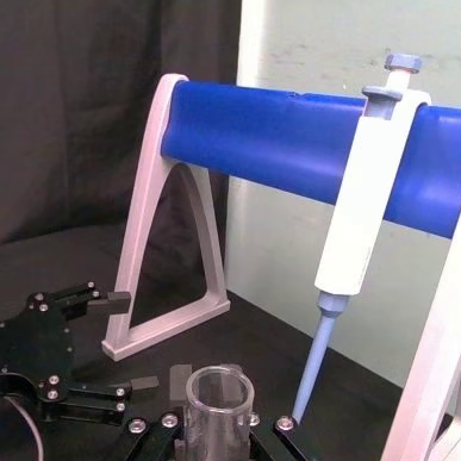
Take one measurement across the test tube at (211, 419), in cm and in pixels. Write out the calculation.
True size ≈ 1.7 cm
Edge pixels: (185, 419), (249, 419)
Size in pixels = 249 - 185 = 64 px
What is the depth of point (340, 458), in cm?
38.4
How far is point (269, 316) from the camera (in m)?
0.577
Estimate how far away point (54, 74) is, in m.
0.703
